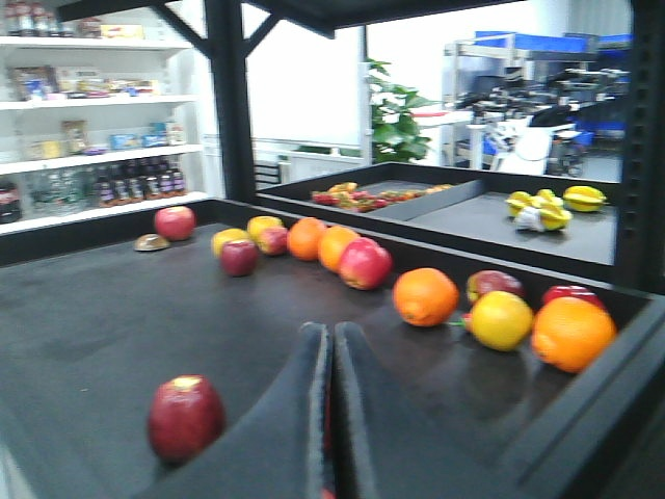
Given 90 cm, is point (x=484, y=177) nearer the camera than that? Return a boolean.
false
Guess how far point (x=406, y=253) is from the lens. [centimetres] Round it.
101 cm
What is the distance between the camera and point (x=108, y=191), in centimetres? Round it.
290 cm
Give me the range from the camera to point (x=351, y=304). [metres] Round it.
0.90 m
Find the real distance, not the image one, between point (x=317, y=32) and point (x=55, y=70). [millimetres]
1884 mm
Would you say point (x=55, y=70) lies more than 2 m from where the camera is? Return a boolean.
true
